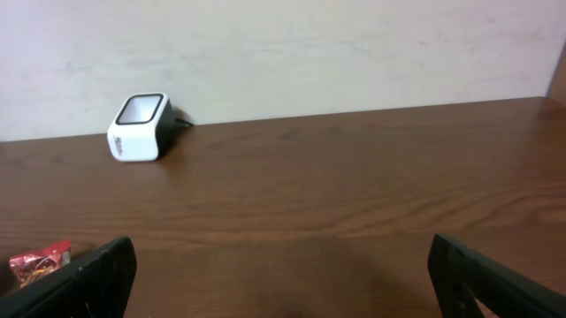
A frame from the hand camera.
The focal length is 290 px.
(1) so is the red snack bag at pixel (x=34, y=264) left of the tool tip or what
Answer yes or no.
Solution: Yes.
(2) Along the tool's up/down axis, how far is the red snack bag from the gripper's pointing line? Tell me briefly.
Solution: Just 14 cm down.
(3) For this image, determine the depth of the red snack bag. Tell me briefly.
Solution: Approximately 27 cm.
